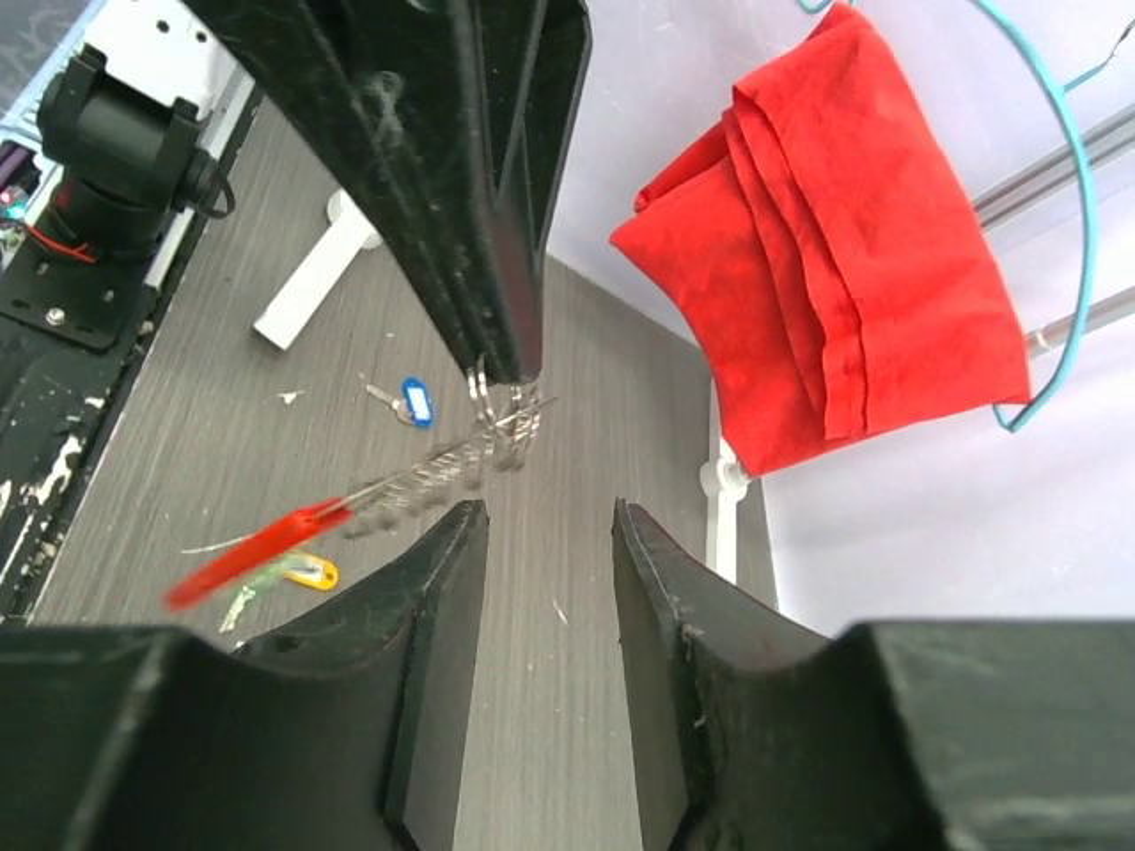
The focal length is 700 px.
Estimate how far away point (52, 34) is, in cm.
53.0
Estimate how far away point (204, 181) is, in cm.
42.9
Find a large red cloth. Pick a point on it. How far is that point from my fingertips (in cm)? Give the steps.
Where the fingertips would meet: pixel (547, 517), depth ≈ 14.9 cm
Large red cloth: pixel (809, 234), depth ≈ 56.9 cm
Forward = object depth − fingertip depth = 56.9 − 14.9 = 42.0 cm
Right of the fingertips ≈ 20.9 cm
Down from the fingertips ≈ -18.1 cm
Total distance = √(forward² + right² + down²) = √(42.0² + 20.9² + (-18.1)²) = 50.3 cm
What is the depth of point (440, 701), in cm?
9.8
